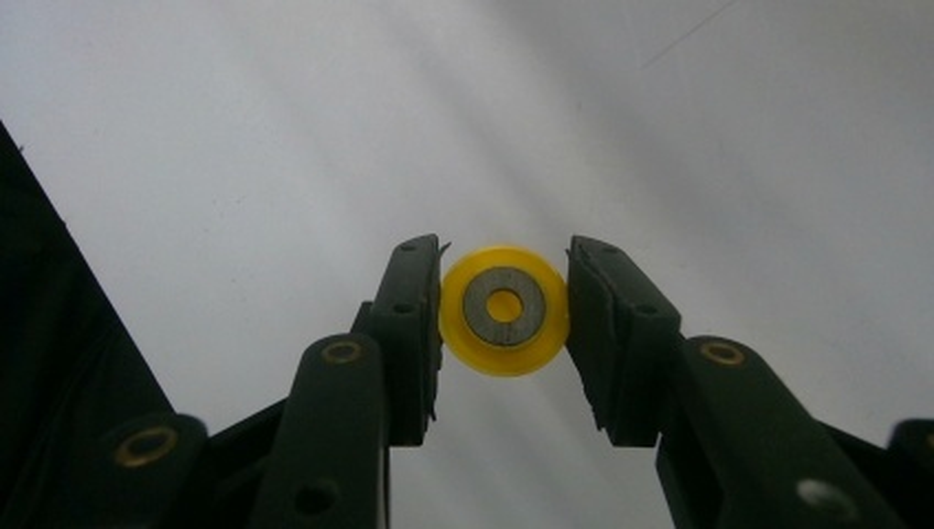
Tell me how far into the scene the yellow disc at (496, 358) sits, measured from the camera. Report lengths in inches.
3.5 in
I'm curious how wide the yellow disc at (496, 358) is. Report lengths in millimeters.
24 mm
